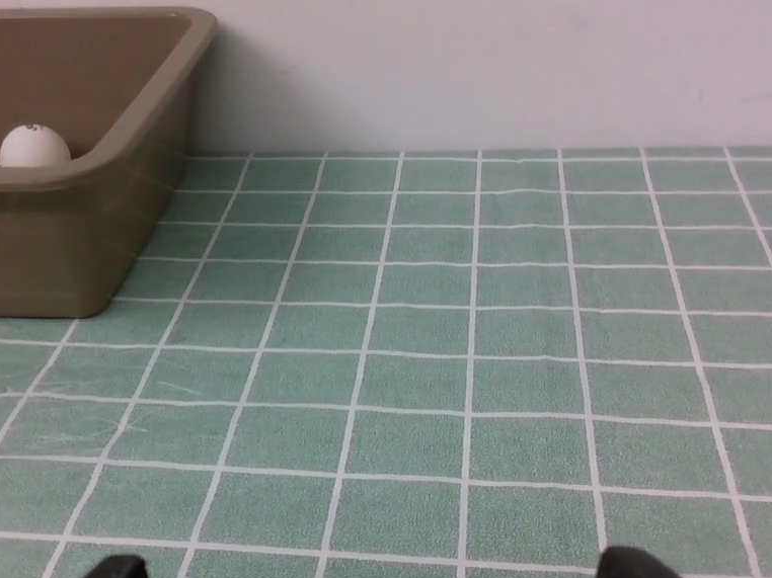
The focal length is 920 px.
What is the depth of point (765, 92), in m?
0.535
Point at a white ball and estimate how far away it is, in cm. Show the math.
Pixel: (33, 148)
Opposite edges: (1, 145), (66, 145)
Apparent span = 66 - 1 = 65 px
True span ≈ 3.6 cm
Distance from the camera = focal length · true span / apparent span = 920 · 3.6 / 65 = 51.0 cm
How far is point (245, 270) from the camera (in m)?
0.481
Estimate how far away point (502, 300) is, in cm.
44.4
